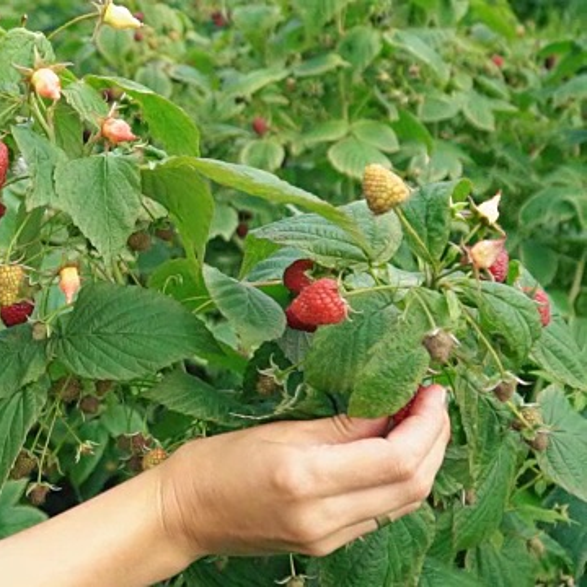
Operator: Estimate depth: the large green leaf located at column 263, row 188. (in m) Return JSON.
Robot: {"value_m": 0.856}
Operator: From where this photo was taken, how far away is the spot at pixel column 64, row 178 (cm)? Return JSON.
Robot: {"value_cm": 90.7}
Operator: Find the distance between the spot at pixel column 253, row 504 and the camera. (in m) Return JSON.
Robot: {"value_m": 0.868}
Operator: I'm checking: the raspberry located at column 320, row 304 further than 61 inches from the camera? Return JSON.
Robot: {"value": false}
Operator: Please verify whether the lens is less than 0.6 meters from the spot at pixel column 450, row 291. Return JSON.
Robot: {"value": false}
